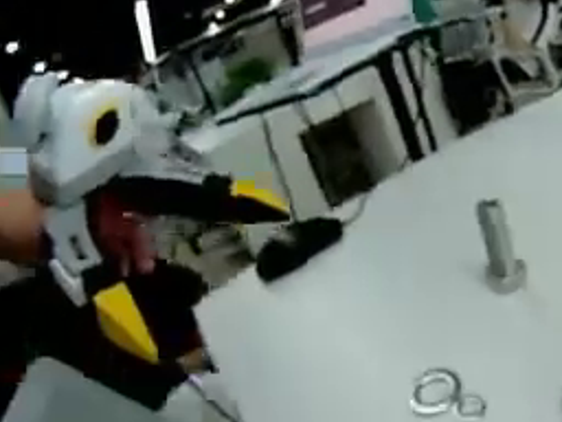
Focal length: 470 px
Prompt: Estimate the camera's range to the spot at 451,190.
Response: ~50.4 centimetres

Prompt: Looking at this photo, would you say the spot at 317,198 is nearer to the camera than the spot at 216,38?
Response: Yes

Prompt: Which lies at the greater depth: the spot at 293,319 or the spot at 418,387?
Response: The spot at 293,319

